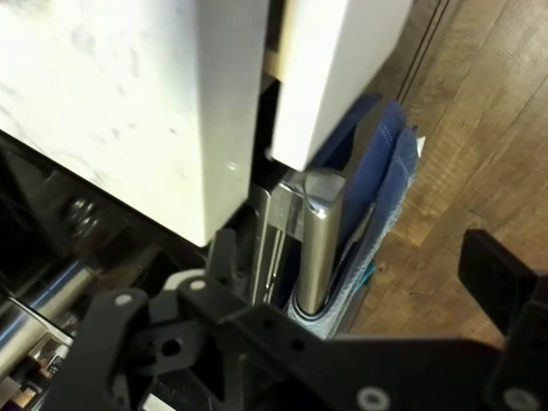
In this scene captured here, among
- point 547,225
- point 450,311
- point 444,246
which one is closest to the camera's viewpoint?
point 547,225

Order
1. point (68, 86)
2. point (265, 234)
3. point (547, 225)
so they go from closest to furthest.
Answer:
1. point (68, 86)
2. point (265, 234)
3. point (547, 225)

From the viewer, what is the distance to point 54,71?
16.0cm

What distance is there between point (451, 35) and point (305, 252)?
86.3 cm

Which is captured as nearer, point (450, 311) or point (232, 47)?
point (232, 47)

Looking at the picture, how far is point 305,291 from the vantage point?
1.079 feet

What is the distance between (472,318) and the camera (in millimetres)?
1557

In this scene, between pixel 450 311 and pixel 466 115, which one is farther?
pixel 450 311

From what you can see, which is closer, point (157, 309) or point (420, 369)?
point (420, 369)

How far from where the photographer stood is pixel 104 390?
0.079 meters

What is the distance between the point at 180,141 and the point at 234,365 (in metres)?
0.085

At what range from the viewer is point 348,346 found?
0.302ft

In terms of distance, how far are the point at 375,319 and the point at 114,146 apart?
1.886m

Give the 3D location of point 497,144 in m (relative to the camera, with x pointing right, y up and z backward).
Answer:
(0.563, 0.155, -1.057)

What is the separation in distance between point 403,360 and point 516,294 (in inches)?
2.34

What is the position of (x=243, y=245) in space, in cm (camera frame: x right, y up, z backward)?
(-1.9, -2.5, -26.5)

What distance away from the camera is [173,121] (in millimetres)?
144

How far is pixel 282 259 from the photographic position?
0.319 metres

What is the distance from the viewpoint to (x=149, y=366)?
0.112 metres

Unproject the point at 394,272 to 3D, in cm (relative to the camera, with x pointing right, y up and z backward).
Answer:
(46.1, -25.4, -159.8)

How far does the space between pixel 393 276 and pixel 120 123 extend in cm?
158.3

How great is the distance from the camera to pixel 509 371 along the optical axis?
0.248 feet

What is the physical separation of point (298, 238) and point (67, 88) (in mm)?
164
